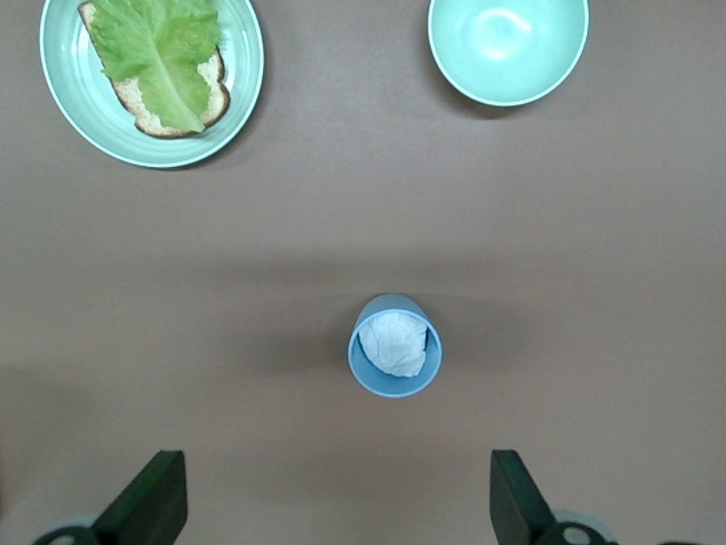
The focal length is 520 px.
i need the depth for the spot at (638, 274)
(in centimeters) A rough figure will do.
53 cm

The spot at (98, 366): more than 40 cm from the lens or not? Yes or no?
Yes

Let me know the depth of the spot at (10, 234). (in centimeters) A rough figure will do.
52 cm

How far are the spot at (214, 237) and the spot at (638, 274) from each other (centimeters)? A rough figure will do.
44 cm

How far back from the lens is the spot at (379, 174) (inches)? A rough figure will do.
20 in

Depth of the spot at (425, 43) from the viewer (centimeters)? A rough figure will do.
48 cm

